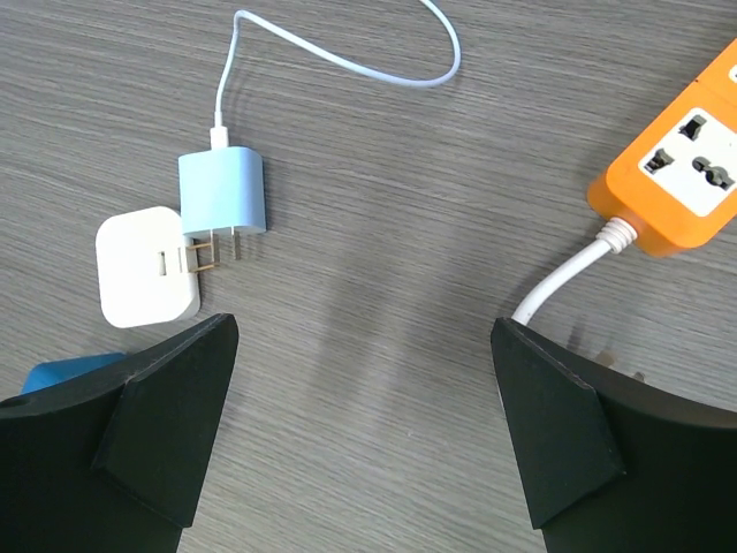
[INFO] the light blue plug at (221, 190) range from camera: 23.1 centimeters
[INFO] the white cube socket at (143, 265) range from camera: 25.0 centimeters
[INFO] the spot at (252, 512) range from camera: 24.5 centimeters
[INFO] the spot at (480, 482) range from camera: 22.1 centimeters
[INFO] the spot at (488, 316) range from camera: 22.5 centimeters
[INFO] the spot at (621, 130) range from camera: 21.6 centimeters
